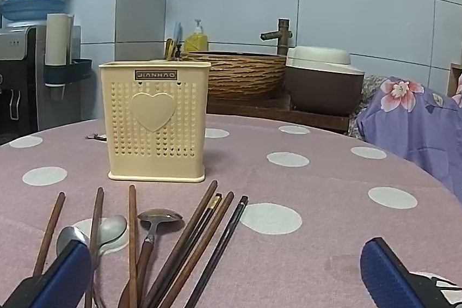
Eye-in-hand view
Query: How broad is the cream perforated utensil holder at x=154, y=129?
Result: Approximately 13 cm
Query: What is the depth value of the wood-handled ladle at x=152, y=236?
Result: Approximately 29 cm
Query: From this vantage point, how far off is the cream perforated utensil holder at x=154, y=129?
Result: Approximately 42 cm
